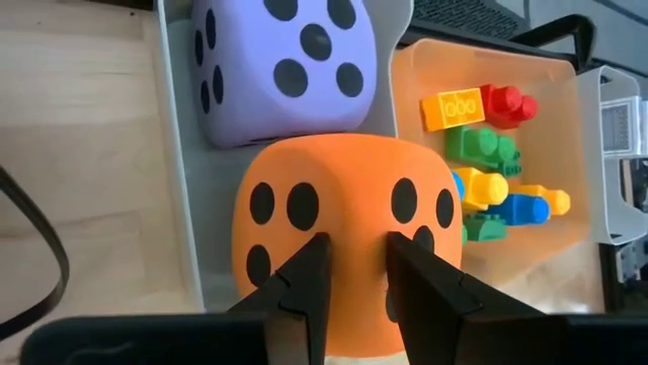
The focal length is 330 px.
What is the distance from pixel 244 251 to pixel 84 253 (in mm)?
96

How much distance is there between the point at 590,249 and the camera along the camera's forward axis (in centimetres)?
50.3

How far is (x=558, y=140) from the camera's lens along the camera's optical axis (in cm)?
36.3

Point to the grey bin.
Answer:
(187, 203)

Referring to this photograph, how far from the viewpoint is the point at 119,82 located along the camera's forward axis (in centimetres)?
17.8

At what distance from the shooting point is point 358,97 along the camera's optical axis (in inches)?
6.32

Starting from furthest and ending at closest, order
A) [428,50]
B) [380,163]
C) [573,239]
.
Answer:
[573,239], [428,50], [380,163]

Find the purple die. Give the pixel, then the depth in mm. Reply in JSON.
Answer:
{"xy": [284, 66], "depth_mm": 139}

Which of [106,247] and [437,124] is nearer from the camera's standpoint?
[106,247]

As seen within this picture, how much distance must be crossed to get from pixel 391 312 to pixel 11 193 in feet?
0.577

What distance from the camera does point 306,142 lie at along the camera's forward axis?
4.53 inches

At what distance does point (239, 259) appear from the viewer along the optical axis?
0.448ft

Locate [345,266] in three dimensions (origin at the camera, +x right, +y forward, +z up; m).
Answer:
(0.006, 0.102, -0.025)

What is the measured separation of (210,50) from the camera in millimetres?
156

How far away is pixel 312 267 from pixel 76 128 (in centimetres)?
16.1

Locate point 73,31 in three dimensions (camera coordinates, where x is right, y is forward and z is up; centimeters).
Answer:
(-13.1, 16.8, 8.0)

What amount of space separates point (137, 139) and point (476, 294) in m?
0.185

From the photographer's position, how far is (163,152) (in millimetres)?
188

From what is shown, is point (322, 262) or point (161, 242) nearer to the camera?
point (322, 262)
